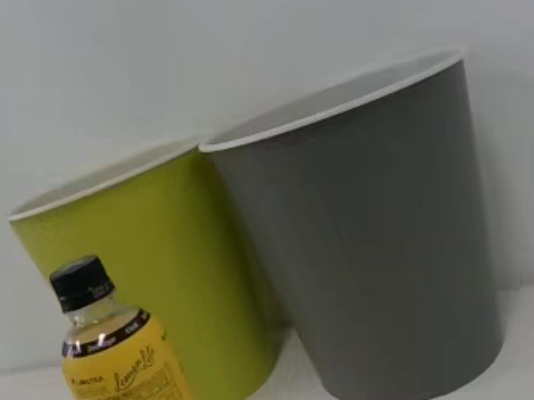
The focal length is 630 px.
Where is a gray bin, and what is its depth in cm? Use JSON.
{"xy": [374, 224], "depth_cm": 41.1}
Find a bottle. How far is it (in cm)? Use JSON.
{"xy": [132, 391], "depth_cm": 34.0}
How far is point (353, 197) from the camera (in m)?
0.403
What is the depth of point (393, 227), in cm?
41.3
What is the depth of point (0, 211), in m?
0.744
